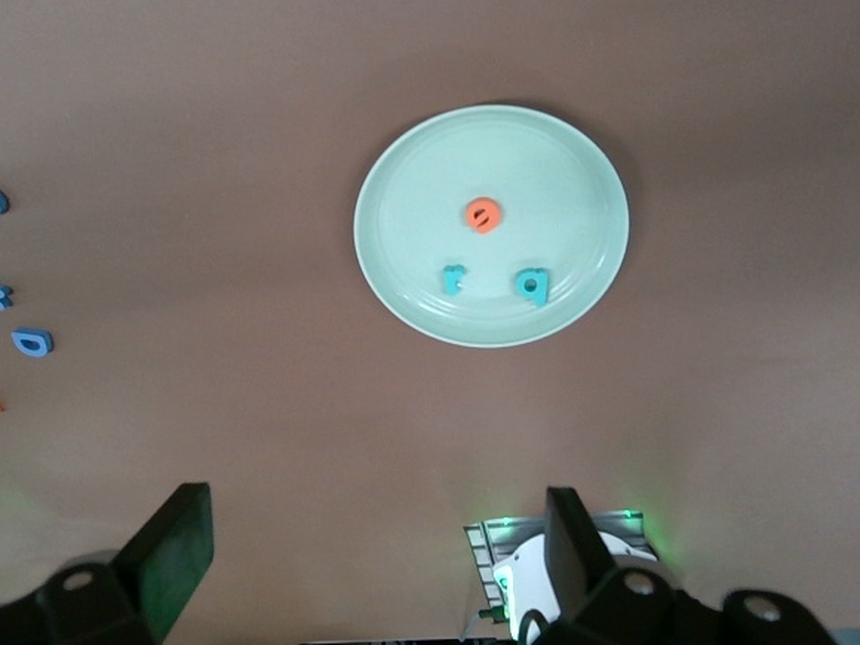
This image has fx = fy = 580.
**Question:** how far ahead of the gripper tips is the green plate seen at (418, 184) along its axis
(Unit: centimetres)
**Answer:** 27.3 centimetres ahead.

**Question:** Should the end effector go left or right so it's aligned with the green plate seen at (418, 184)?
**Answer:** My answer: right.

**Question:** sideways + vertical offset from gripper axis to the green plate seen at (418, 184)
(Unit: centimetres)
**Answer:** You'd move 1.1 centimetres to the right and 10.8 centimetres up.

